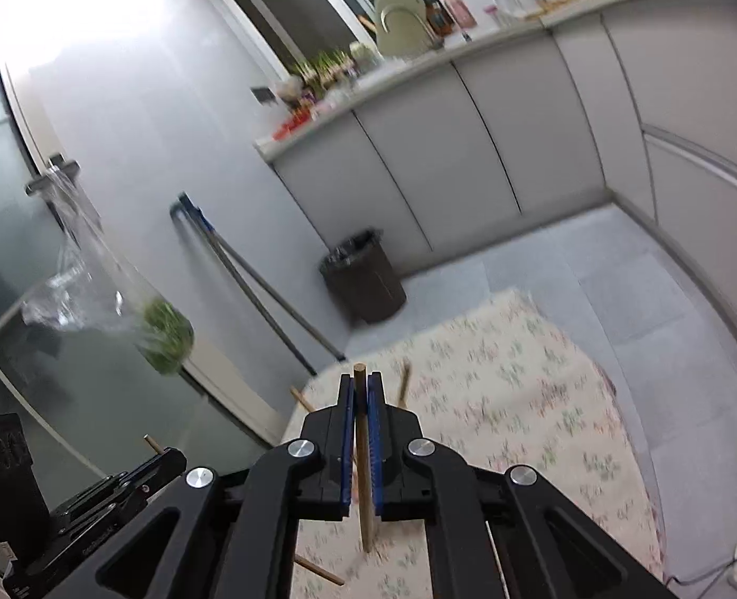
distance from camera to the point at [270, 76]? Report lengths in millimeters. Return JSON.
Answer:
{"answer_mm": 1482}
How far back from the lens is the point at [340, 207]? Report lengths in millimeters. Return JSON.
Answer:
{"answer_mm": 1282}
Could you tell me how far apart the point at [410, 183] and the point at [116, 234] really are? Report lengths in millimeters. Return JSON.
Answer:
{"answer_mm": 992}
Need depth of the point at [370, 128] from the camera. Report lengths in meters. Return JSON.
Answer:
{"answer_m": 1.068}
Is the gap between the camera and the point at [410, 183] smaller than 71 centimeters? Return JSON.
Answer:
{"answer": false}
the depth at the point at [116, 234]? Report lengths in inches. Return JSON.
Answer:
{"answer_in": 22.1}
